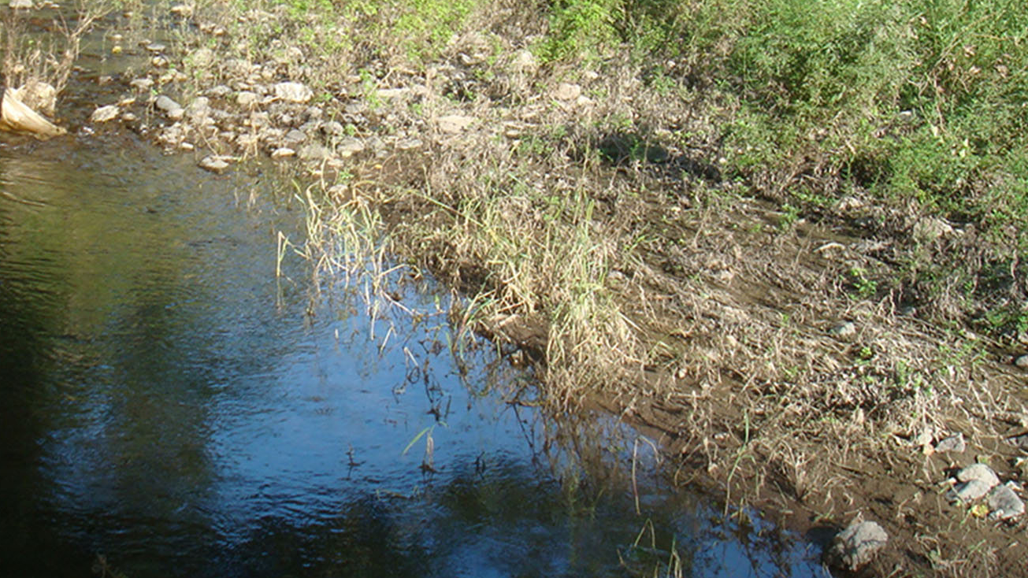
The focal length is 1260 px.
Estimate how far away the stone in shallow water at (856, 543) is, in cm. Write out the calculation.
Endpoints: (875, 521), (839, 568)
Physical size ≈ 18.8 cm
Apparent size = √((875 − 839)² + (568 − 521)²) = 59 px
Distance from the camera = focal length × physical size / apparent size = 1260 × 18.8 / 59 = 401.5 cm
